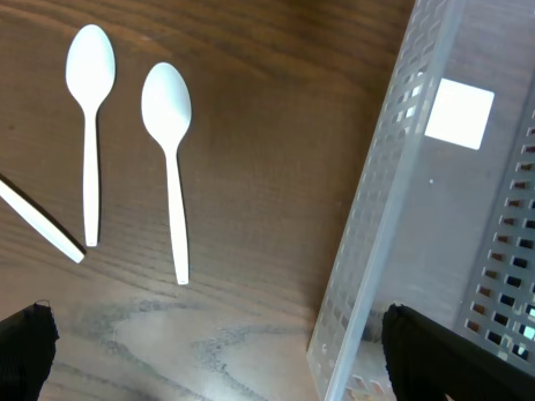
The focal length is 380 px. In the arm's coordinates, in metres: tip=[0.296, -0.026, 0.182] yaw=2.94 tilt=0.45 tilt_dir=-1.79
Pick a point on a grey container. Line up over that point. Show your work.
Grey container: at (461, 240)
Where the gripper would land: (210, 236)
Gap right in the picture ≈ 0.192 m
Gap up in the picture ≈ -0.002 m
Picture right, in the arm's axes = (cos(yaw), sin(yaw)) = (cos(2.94), sin(2.94)) = (-0.980, 0.200)
Picture up, in the arm's axes = (-sin(yaw), cos(yaw)) = (-0.200, -0.980)
Move = gap right × picture right + gap up × picture up = 0.192 × (-0.980, 0.200) + (-0.002) × (-0.200, -0.980) = (-0.188, 0.040) m
New position = tip + move = (0.296, -0.026) + (-0.188, 0.040) = (0.108, 0.014) m
Distance to move = √((-0.188)² + 0.040²) = 0.192 m
Already lined up (within 0.02 m)? 0.192 ≥ 0.02, so no
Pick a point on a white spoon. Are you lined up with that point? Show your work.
White spoon: at (89, 67)
Where the gripper would land: (210, 236)
Gap right in the picture ≈ -0.093 m
Gap up in the picture ≈ 0.127 m
Picture right, in the arm's axes = (cos(yaw), sin(yaw)) = (cos(2.94), sin(2.94)) = (-0.980, 0.200)
Picture up, in the arm's axes = (-sin(yaw), cos(yaw)) = (-0.200, -0.980)
Move = gap right × picture right + gap up × picture up = -0.093 × (-0.980, 0.200) + 0.127 × (-0.200, -0.980) = (0.066, -0.143) m
New position = tip + move = (0.296, -0.026) + (0.066, -0.143) = (0.362, -0.169) m
Distance to move = √(0.066² + (-0.143)²) = 0.157 m
Lined up (within 0.02 m)? 0.157 ≥ 0.02, so no
